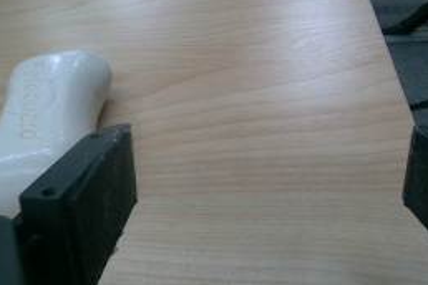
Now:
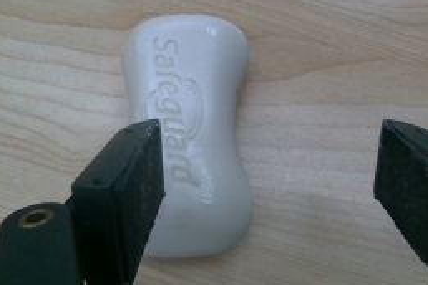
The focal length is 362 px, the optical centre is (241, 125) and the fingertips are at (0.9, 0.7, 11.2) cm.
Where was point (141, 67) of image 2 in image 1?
[14, 81]
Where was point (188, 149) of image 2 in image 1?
[38, 118]
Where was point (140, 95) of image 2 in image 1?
[9, 97]
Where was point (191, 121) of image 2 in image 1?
[44, 102]
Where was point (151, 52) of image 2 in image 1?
[23, 71]
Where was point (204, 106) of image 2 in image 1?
[58, 92]
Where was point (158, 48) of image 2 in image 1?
[29, 68]
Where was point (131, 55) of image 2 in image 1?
[9, 78]
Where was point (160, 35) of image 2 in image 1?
[32, 62]
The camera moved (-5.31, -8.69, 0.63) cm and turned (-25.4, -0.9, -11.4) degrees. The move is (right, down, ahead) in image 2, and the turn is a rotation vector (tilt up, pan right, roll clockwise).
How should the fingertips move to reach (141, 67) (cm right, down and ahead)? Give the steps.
In image 1: (14, 81)
Lens distortion: small
With the camera's turn undone = (14, 81) rotated by (25.4, 0.9, 11.4) degrees = (9, -159)
Parallax in y = -159 − 67 = -226 px
Pixels from centre = -159 − 125 = -284 px
Depth = (focal length × move down − pixels from centre × move ahead) / parallax = (362 × (-8.69) − (-284) × 0.63) / (-226) = (-3145.78 − (-178.92)) / (-226) = -2966.86 / (-226) = 13.1 cm
Right of the camera = (x − centre x) × depth / focal length = (141 − 241) × 13.1 / 362 = -3.6 cm
Down from the camera = (y − centre y) × depth / focal length = (67 − 125) × 13.1 / 362 = -2.1 cm
From the fingertips = (right, down, depth) − fingertips = (-3.6, -2.1, 13.1) − (0.9, 0.7, 11.2) = (-4.5, -2.8, 1.9) cm
If I closed now, would that point be between the fingertips? no
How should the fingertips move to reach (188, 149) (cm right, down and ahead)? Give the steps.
In image 1: (38, 118)
Lens distortion: small
With the camera's turn undone = (38, 118) rotated by (25.4, 0.9, 11.4) degrees = (40, -102)
Parallax in y = -102 − 149 = -251 px
Pixels from centre = -102 − 125 = -227 px
Depth = (focal length × move down − pixels from centre × move ahead) / parallax = (362 × (-8.69) − (-227) × 0.63) / (-251) = (-3145.78 − (-143.01)) / (-251) = -3002.77 / (-251) = 12.0 cm
Right of the camera = (x − centre x) × depth / focal length = (188 − 241) × 12.0 / 362 = -1.8 cm
Down from the camera = (y − centre y) × depth / focal length = (149 − 125) × 12.0 / 362 = 0.8 cm
From the fingertips = (right, down, depth) − fingertips = (-1.8, 0.8, 12.0) − (0.9, 0.7, 11.2) = (-2.7, 0.1, 0.8) cm
If I closed now, would that point be between the fingertips? maybe
